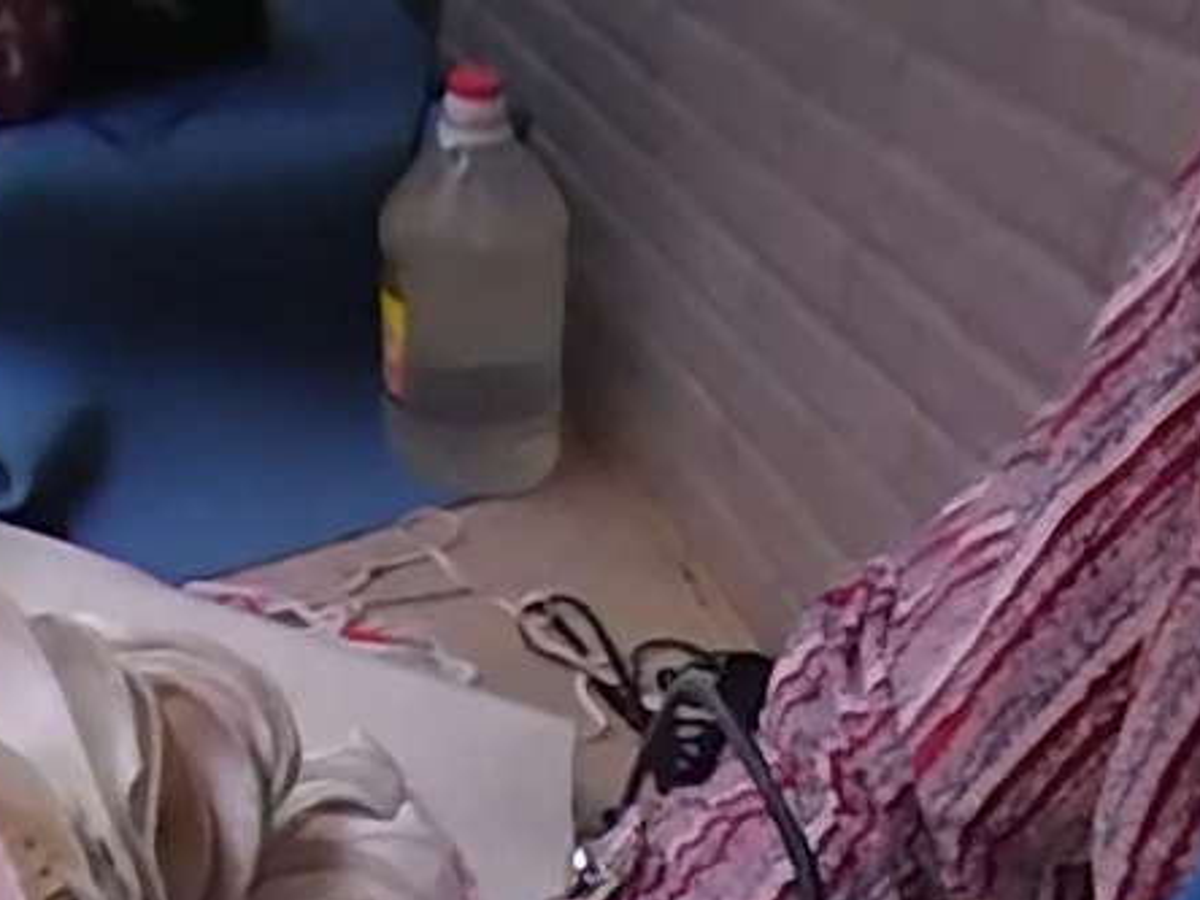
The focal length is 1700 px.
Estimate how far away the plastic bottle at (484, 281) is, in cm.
144.7
